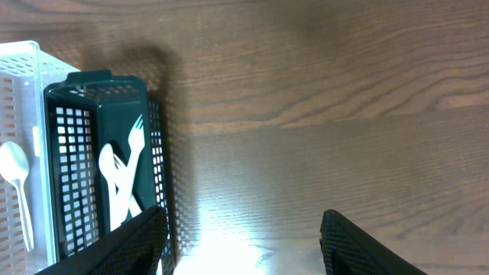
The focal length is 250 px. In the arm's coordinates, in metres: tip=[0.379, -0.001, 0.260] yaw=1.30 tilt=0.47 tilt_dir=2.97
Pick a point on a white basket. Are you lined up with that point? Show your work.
White basket: pixel (24, 101)
Going straight down, the gripper lands at: (251, 166)
Offset right in the image ≈ -0.345 m
Offset up in the image ≈ 0.093 m
Image right, in the arm's axes = (cos(yaw), sin(yaw)) = (cos(1.30), sin(1.30)) = (0.267, 0.964)
Image up, in the arm's axes = (-sin(yaw), cos(yaw)) = (-0.964, 0.267)
Move = offset right * image right + offset up * image up = -0.345 * (0.267, 0.964) + 0.093 * (-0.964, 0.267) = (-0.182, -0.308) m
Goal = tip + move = (0.379, -0.001) + (-0.182, -0.308) = (0.197, -0.309) m
Length of the move = sqrt((-0.182)^2 + (-0.308)^2) = 0.358 m
Lined up (within 0.02 m)? 0.358 >= 0.02, so no
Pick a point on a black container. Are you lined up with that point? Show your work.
Black container: pixel (95, 103)
Going straight down, the gripper lands at: (251, 166)
Offset right in the image ≈ -0.227 m
Offset up in the image ≈ 0.089 m
Image right, in the arm's axes = (cos(yaw), sin(yaw)) = (cos(1.30), sin(1.30)) = (0.267, 0.964)
Image up, in the arm's axes = (-sin(yaw), cos(yaw)) = (-0.964, 0.267)
Move = offset right * image right + offset up * image up = -0.227 * (0.267, 0.964) + 0.089 * (-0.964, 0.267) = (-0.146, -0.195) m
Goal = tip + move = (0.379, -0.001) + (-0.146, -0.195) = (0.233, -0.196) m
Length of the move = sqrt((-0.146)^2 + (-0.195)^2) = 0.244 m
Lined up (within 0.02 m)? 0.244 >= 0.02, so no
